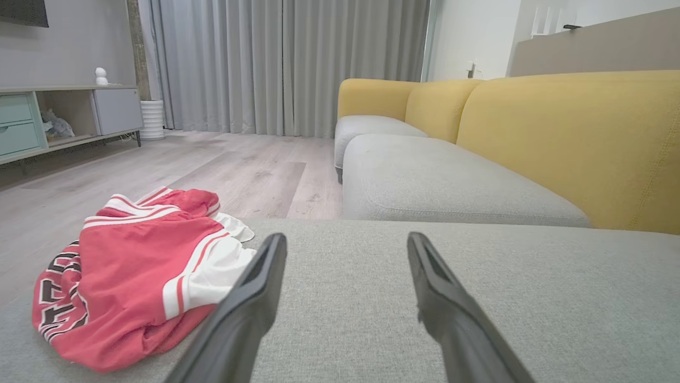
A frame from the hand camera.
- Is the spot at (x=120, y=111) farther from the camera than the spot at (x=552, y=53)?
= yes
- At which pixel can you see the garment, and how far away, in m?
= (x=130, y=273), 0.26m
- Locate a TV cabinet with one point.
= (x=17, y=121)
